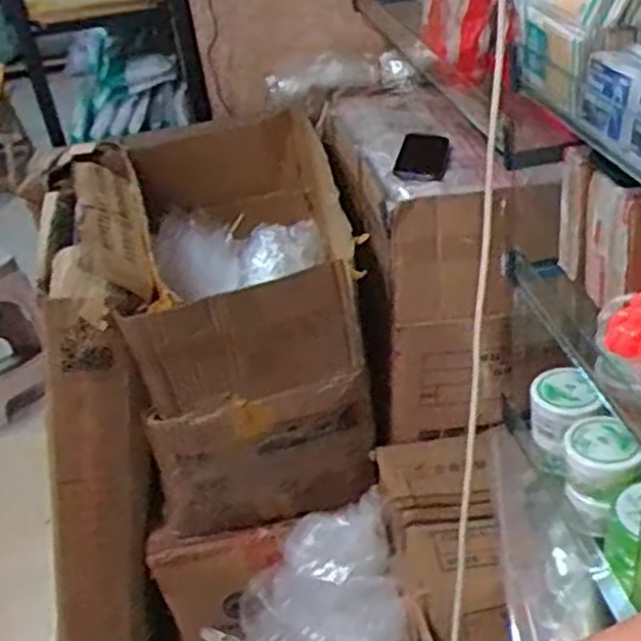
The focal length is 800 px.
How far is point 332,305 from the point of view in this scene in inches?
46.94

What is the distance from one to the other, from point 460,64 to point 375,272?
1.084ft

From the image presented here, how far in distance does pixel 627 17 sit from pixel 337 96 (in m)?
0.918

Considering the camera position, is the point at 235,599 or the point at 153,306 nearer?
the point at 153,306

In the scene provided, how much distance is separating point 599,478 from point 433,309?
0.399m

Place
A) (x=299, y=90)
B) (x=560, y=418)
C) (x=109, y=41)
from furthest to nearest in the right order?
(x=109, y=41) → (x=299, y=90) → (x=560, y=418)

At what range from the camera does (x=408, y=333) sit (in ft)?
4.046

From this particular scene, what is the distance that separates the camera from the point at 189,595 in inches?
53.15

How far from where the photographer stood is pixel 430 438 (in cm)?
132.6

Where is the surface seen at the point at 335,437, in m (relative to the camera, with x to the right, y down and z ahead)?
(0.025, 0.190, 1.297)

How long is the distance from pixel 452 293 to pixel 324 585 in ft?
1.612

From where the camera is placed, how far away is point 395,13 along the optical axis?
1.755 meters

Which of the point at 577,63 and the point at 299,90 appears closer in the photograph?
the point at 577,63

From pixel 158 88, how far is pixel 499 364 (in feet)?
3.503

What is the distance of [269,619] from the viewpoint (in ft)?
4.159

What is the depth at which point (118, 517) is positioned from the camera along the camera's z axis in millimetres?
1336

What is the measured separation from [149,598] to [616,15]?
46.36 inches

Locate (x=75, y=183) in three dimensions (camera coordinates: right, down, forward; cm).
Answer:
(-42.7, -23.8, 142.6)

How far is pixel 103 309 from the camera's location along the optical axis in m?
1.124

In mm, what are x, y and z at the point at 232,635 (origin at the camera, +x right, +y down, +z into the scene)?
(-152, 545, 1371)

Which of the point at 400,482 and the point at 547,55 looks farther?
the point at 400,482

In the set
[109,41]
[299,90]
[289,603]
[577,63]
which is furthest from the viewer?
[109,41]

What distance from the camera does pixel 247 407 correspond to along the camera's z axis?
1.224 m
